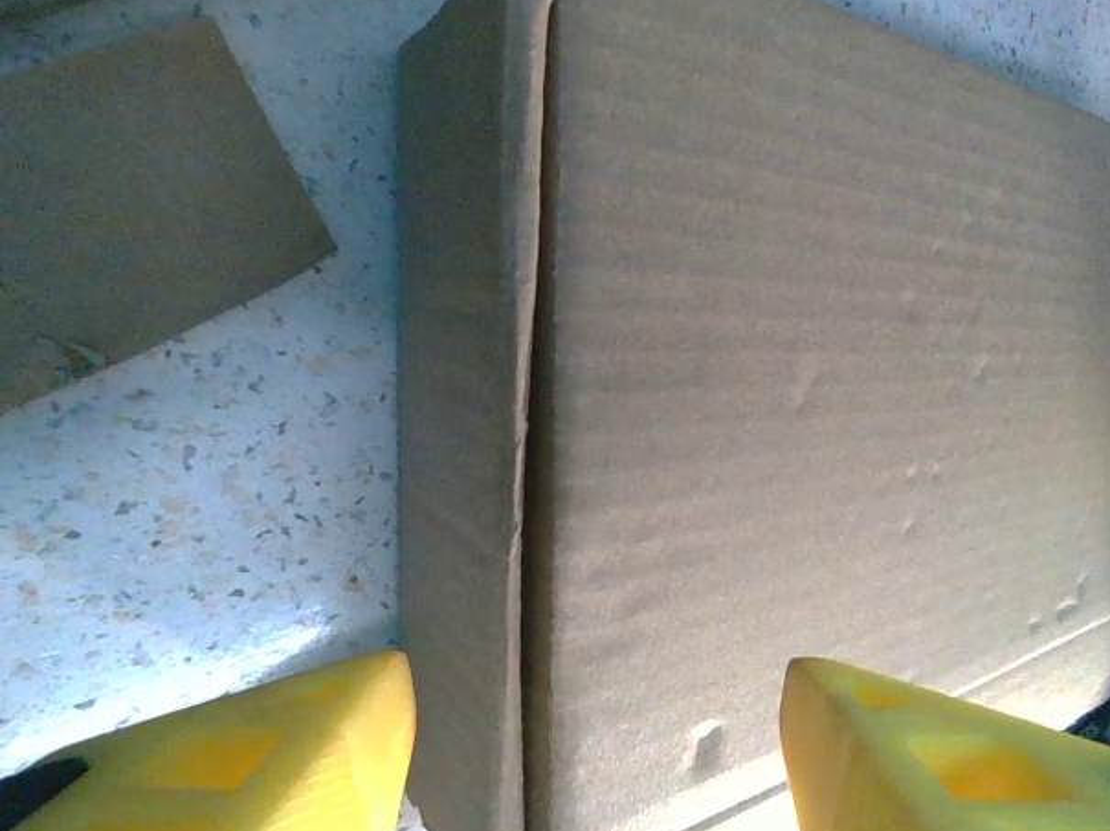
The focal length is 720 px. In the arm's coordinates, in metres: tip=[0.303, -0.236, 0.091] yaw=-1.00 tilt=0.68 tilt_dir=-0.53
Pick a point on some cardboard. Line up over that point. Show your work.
Cardboard: pixel (833, 285)
Spot straight below the gripper: (465, 594)
Offset right in the image ~ 0.078 m
Offset up in the image ~ 0.053 m
Image right, in the arm's axes = (cos(yaw), sin(yaw)) = (cos(-1.00), sin(-1.00)) = (0.540, -0.841)
Image up, in the arm's axes = (-sin(yaw), cos(yaw)) = (0.841, 0.540)
Move = offset right * image right + offset up * image up = 0.078 * (0.540, -0.841) + 0.053 * (0.841, 0.540) = (0.087, -0.037) m
Goal = tip + move = (0.303, -0.236) + (0.087, -0.037) = (0.390, -0.273) m
Distance to move = sqrt(0.087**2 + (-0.037)**2) = 0.095 m
Already lined up (within 0.02 m)? 0.095 >= 0.02, so no
